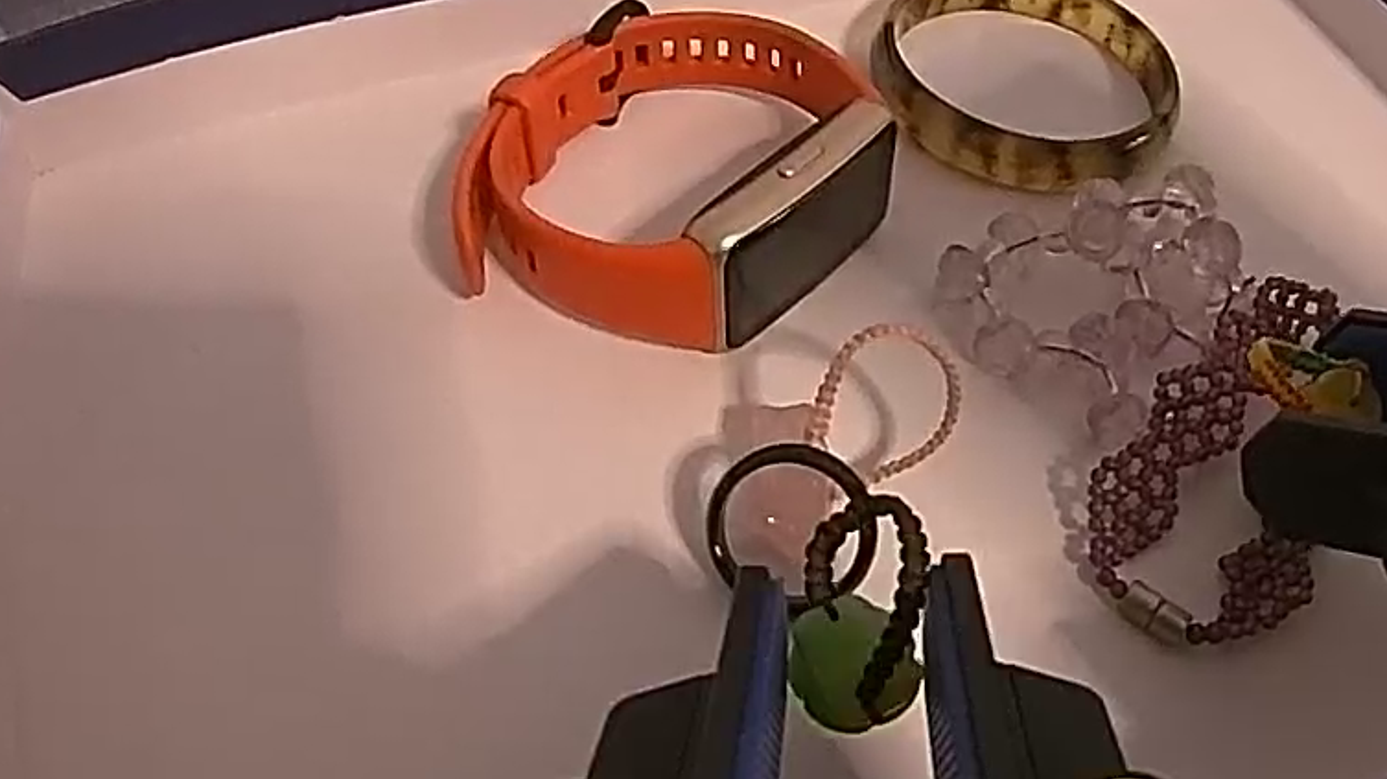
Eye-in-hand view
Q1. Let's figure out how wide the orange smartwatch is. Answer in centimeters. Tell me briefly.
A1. Best guess: 6.6 centimeters.

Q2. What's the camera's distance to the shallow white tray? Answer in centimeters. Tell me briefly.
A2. Somewhere near 14.1 centimeters.

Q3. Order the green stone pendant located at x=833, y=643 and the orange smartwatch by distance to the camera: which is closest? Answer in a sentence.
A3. I'd say the green stone pendant.

